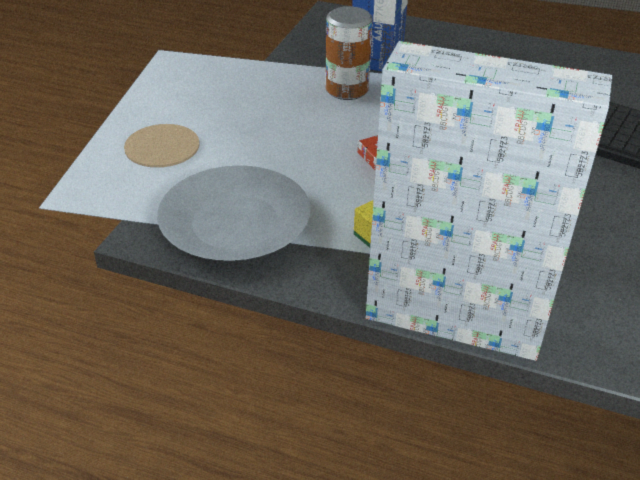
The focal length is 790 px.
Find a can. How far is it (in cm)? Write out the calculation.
Position in the image: (348, 52)
Edges: (348, 99), (349, 6)
Span in pixels = √((349 - 348)² + (99 - 6)²) = 93 px
Physical span ≈ 13.3 cm
Distance = focal length · physical span / span in pixels = 790 · 13.3 / 93 = 113.0 cm
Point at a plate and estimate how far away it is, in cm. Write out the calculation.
Position in the image: (233, 212)
Edges: (157, 212), (309, 212)
Span in pixels = 309 - 157 = 152 px
Physical span ≈ 18.2 cm
Distance = focal length · physical span / span in pixels = 790 · 18.2 / 152 = 94.6 cm
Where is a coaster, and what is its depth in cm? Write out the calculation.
Position in the image: (161, 145)
Edges: (124, 146), (198, 146)
Span in pixels = 198 - 124 = 74 px
Physical span ≈ 10.1 cm
Distance = focal length · physical span / span in pixels = 790 · 10.1 / 74 = 107.8 cm
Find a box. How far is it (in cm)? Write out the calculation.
Position in the image: (478, 192)
Edges: (375, 186), (576, 218)
Span in pixels = √((576 - 375)² + (218 - 186)²) = 204 px
Physical span ≈ 18.0 cm
Distance = focal length · physical span / span in pixels = 790 · 18.0 / 204 = 69.7 cm
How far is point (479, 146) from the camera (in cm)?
67.0
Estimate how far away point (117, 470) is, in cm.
170.2
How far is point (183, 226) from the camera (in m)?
0.95
